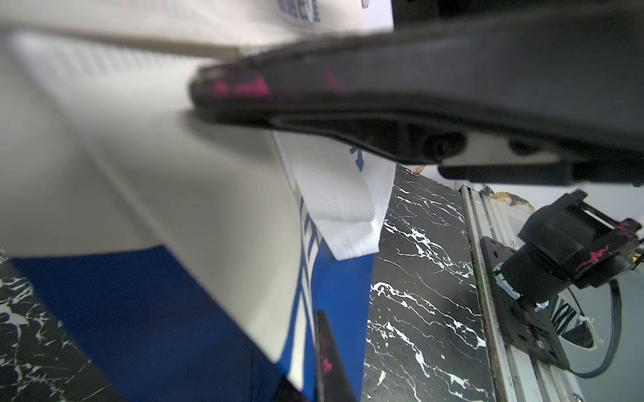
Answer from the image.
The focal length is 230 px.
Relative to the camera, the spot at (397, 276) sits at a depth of 32.0 cm.
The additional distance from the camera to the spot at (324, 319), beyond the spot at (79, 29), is 4.0 cm.
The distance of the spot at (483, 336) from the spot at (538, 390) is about 6.1 cm.
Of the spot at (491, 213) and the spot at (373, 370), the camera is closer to the spot at (373, 370).
